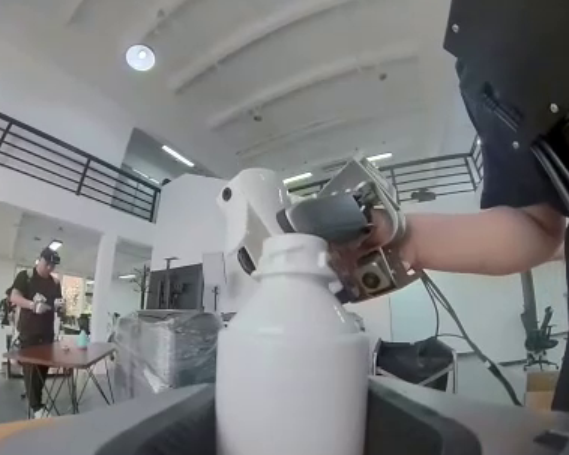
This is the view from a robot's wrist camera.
When the spot at pixel (203, 182) and the spot at pixel (409, 117) are compared by distance to the camera, the closer is the spot at pixel (203, 182).
The spot at pixel (104, 146) sits 5.11 metres from the camera.
The estimated depth of the spot at pixel (167, 213) from the camera is 5.67 metres.
The spot at pixel (473, 159) has a depth from the camera of 5.11 metres.
Of the spot at pixel (123, 119) and the spot at pixel (158, 164), the shallower in depth is the spot at pixel (123, 119).
